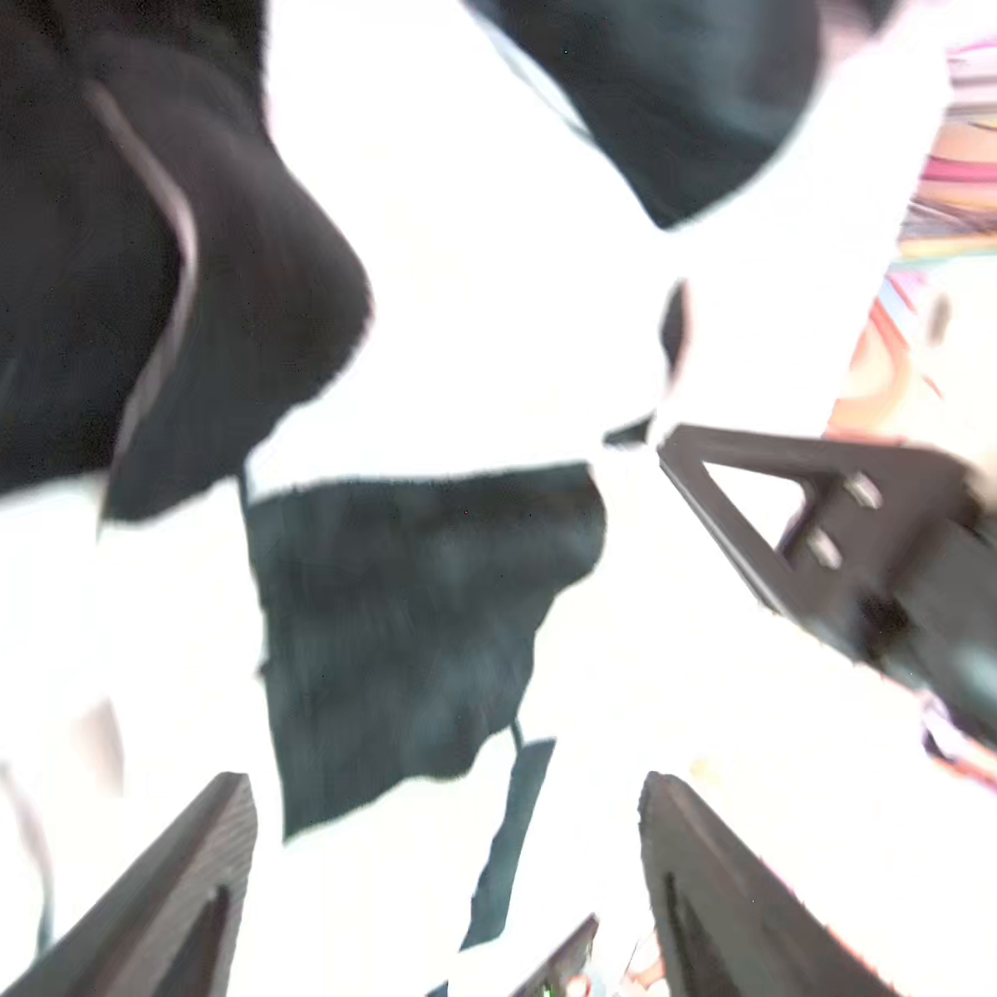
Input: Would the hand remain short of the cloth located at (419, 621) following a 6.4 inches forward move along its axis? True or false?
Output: false
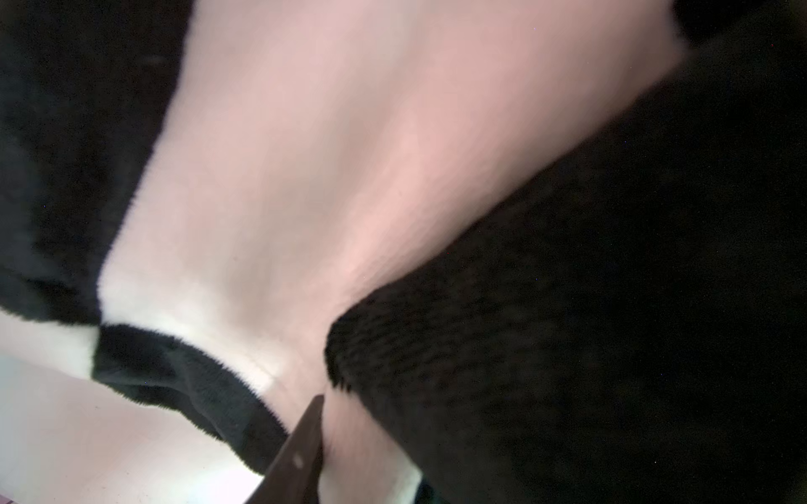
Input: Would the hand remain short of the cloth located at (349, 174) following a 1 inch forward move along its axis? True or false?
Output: false
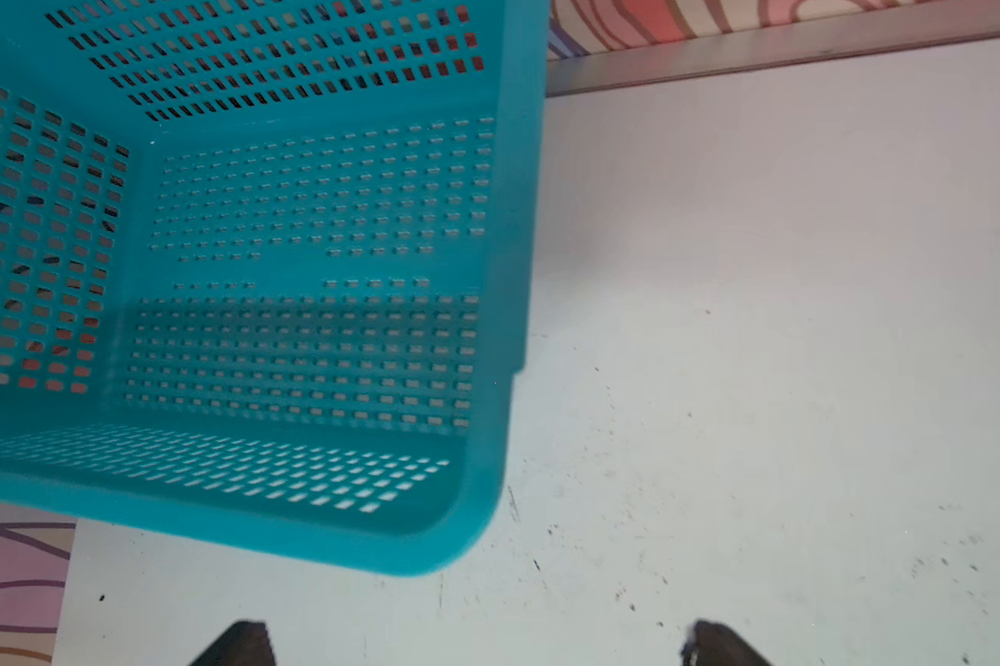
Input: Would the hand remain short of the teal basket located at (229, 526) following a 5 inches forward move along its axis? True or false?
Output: false
